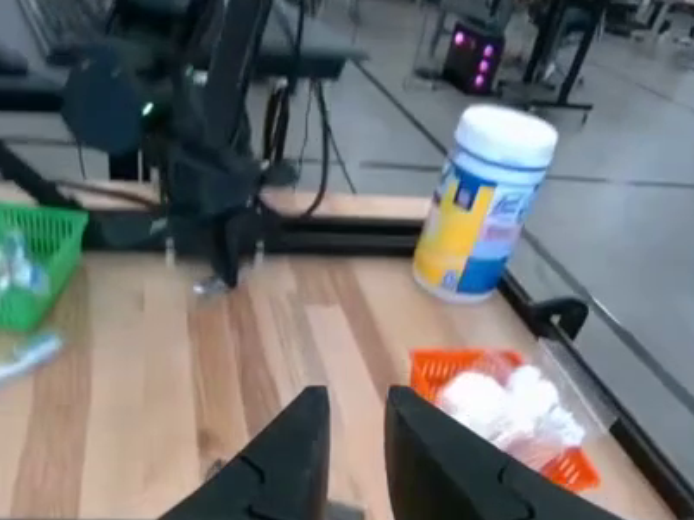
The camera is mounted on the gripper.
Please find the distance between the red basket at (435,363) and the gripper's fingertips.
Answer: 43.5 centimetres
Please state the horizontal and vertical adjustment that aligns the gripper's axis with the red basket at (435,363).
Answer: right 11.3 centimetres, down 17.4 centimetres
